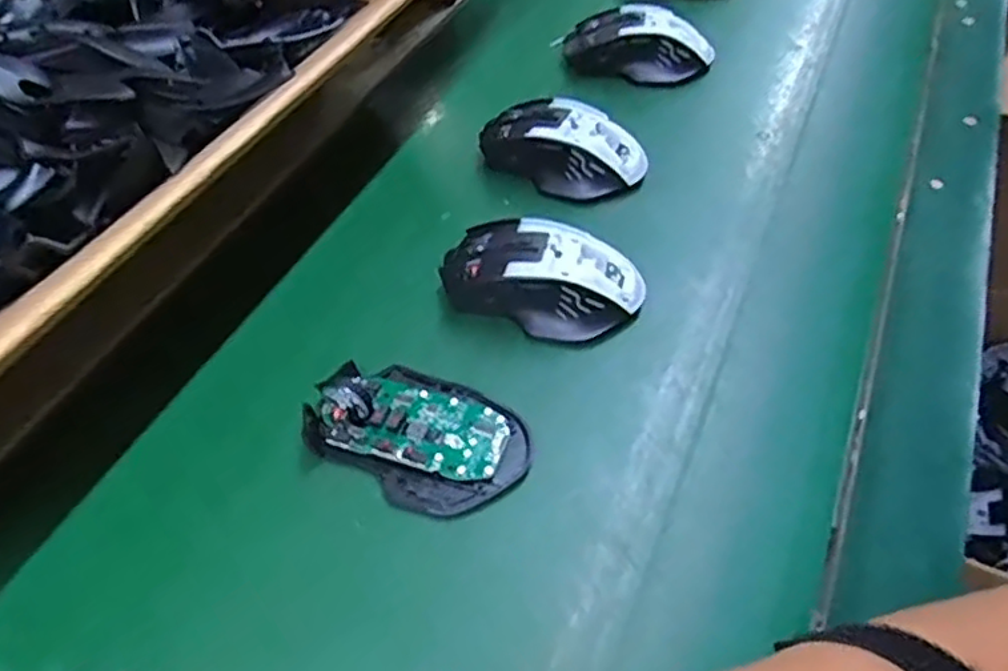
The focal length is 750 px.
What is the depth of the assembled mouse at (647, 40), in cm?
62.0
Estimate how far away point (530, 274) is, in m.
0.421
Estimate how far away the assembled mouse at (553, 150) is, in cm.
52.7
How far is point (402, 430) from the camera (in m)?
0.367
